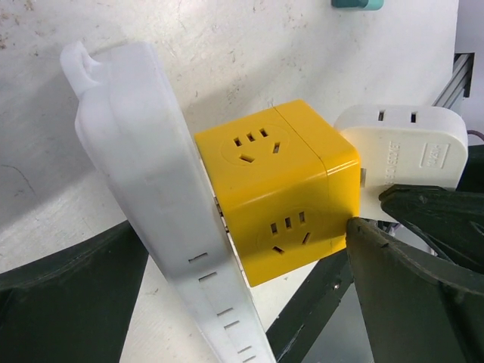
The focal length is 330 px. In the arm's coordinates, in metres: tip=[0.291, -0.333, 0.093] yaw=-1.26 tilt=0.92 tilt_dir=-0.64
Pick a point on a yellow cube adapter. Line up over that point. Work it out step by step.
Yellow cube adapter: pixel (281, 162)
Going straight down, the gripper lands at: (247, 222)
Offset right in the image ≈ 0.004 m
Offset up in the image ≈ 0.031 m
Image right, in the arm's axes = (cos(yaw), sin(yaw)) = (cos(-1.26), sin(-1.26)) = (0.306, -0.952)
Image up, in the arm's axes = (-sin(yaw), cos(yaw)) = (0.952, 0.306)
Move = offset right · image right + offset up · image up = 0.004 · (0.306, -0.952) + 0.031 · (0.952, 0.306) = (0.031, 0.006) m
New position = tip + move = (0.291, -0.333) + (0.031, 0.006) = (0.322, -0.327) m
Distance to move = √(0.031² + 0.006²) = 0.032 m
Lined up before the move (within 0.02 m)? 0.032 ≥ 0.02, so no
